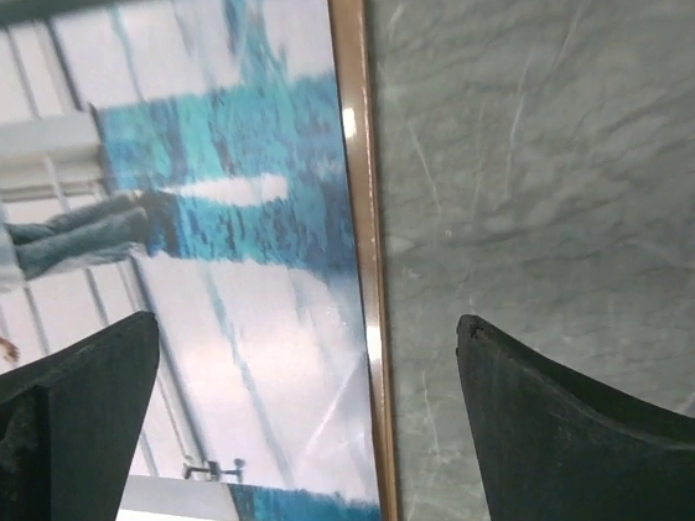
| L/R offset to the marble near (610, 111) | right 97 mm |
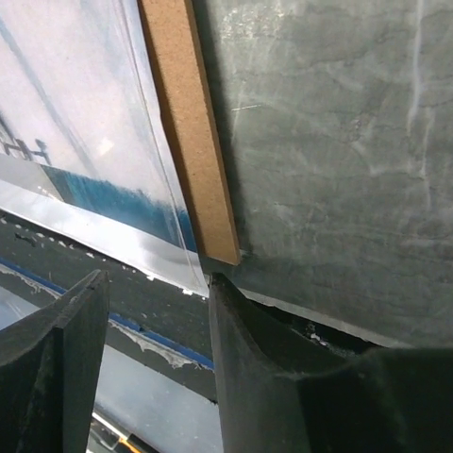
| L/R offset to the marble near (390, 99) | right 46 mm |
